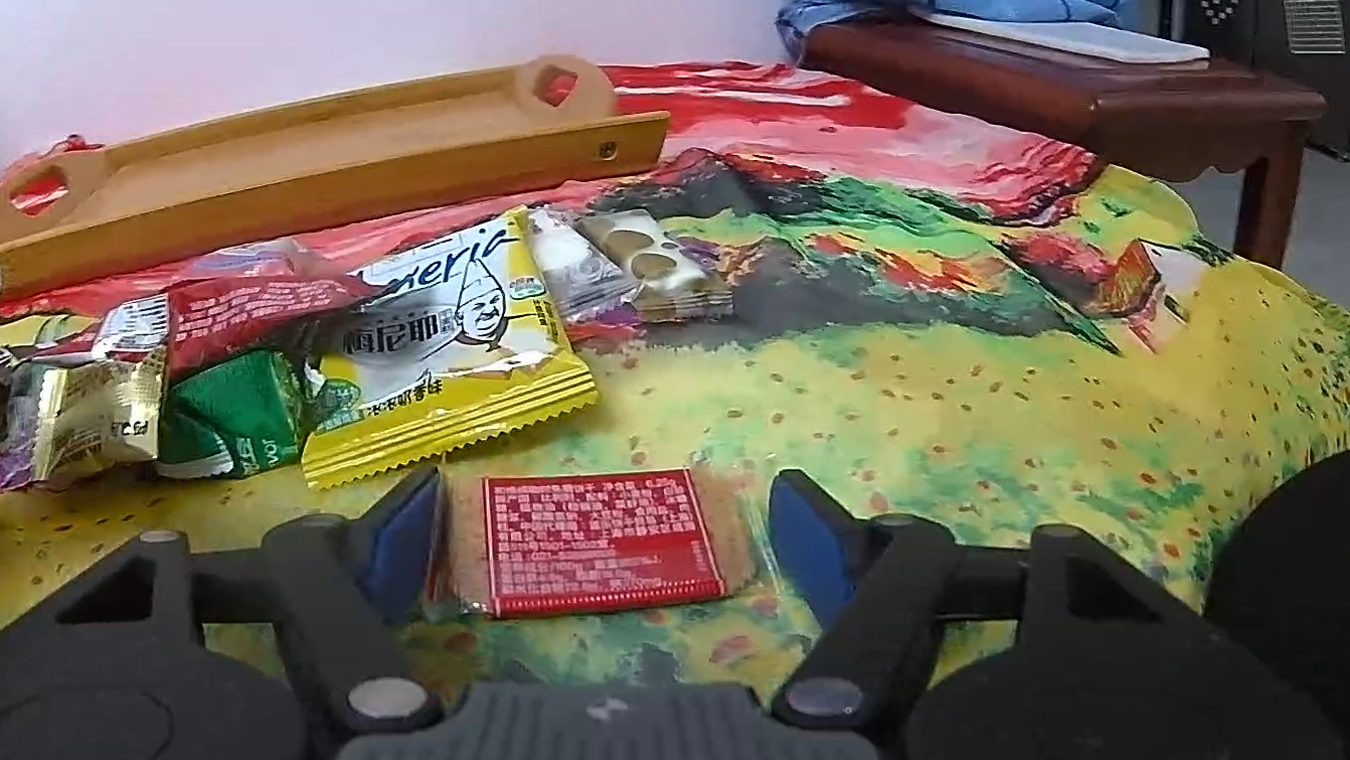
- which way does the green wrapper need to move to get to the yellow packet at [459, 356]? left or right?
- right
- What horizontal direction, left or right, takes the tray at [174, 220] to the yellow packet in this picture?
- right
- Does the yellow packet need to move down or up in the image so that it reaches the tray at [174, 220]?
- up
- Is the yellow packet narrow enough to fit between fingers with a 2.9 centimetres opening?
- no
